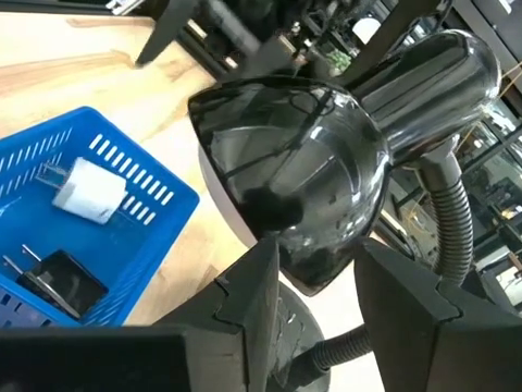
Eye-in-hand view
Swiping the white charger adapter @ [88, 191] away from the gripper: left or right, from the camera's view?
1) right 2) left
2
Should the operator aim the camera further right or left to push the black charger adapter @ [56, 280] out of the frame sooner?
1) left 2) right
2
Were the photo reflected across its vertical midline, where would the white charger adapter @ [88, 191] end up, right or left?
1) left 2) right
2
